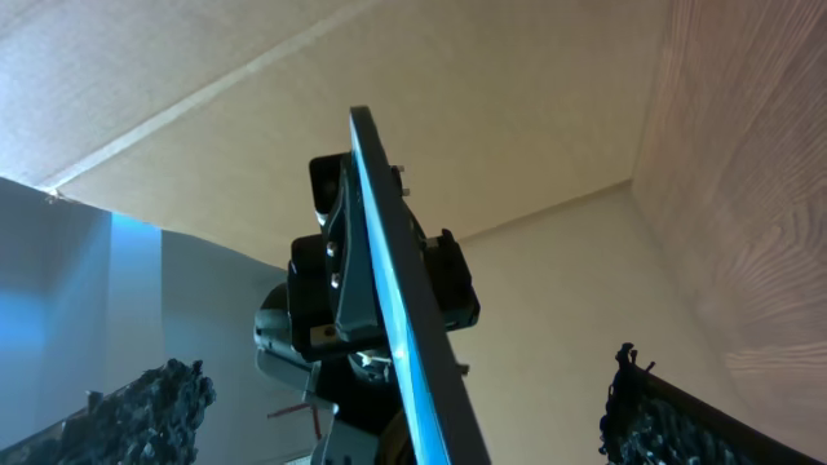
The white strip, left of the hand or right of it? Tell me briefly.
Confirmed: left.
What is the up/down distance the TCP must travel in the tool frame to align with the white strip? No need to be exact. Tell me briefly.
A correction of 2 inches up.
